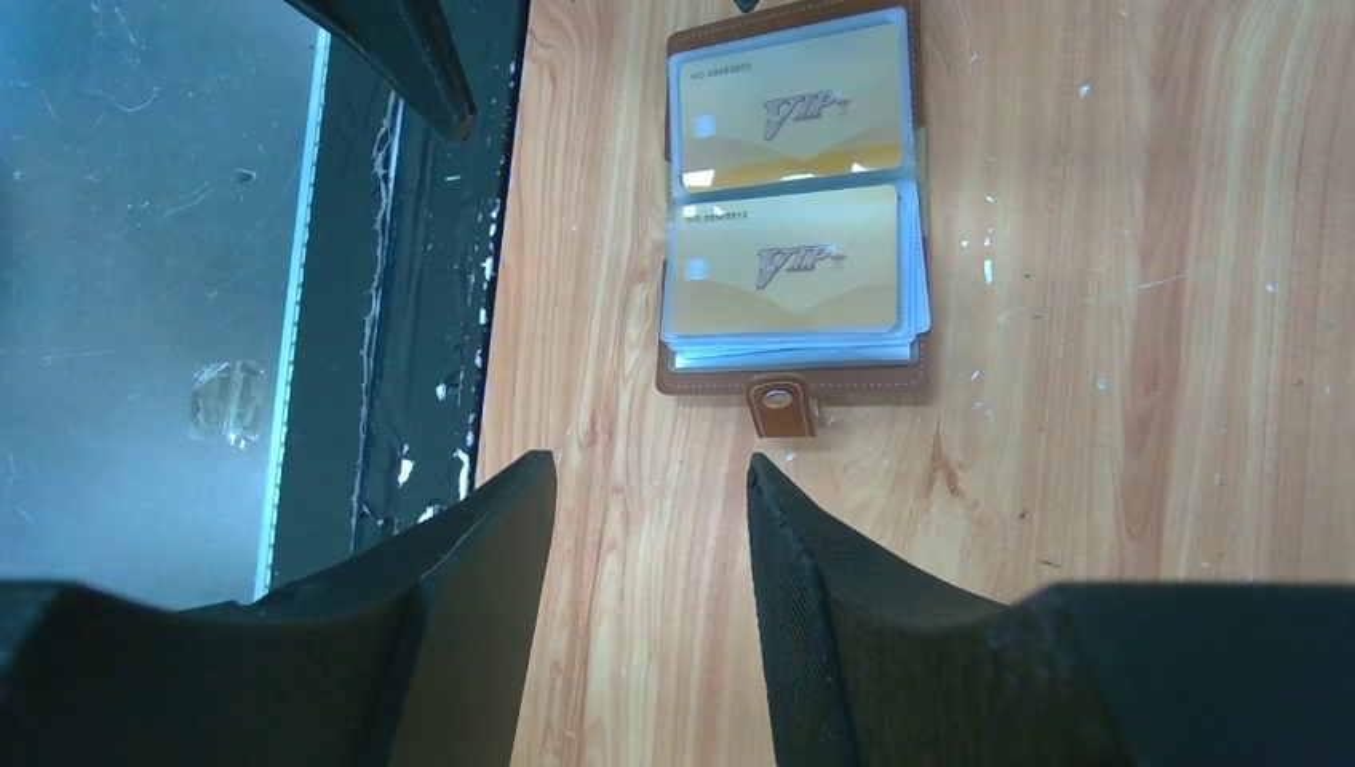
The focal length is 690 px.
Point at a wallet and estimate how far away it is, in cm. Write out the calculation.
Position in the image: (839, 304)
Edge pixels: (673, 218), (924, 218)
Span in the image = 924 − 673 = 251 px
Physical span ≈ 9.6 cm
Depth = focal length × physical span / span in the image = 690 × 9.6 / 251 = 26.4 cm
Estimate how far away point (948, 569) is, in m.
0.25
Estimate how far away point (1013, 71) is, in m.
0.25
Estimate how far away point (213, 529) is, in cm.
38.0
